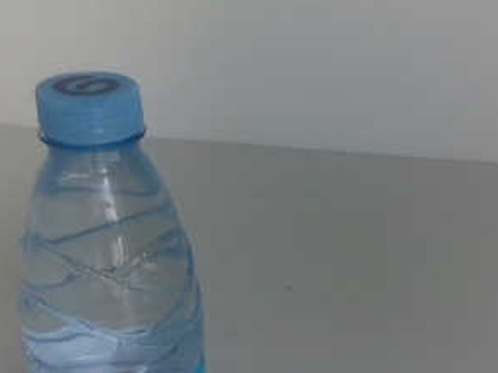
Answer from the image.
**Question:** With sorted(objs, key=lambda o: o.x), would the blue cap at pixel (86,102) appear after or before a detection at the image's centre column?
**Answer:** before

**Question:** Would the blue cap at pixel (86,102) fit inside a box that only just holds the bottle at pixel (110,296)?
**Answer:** yes

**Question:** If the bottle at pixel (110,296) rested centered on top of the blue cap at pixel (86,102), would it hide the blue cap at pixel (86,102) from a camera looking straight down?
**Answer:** yes

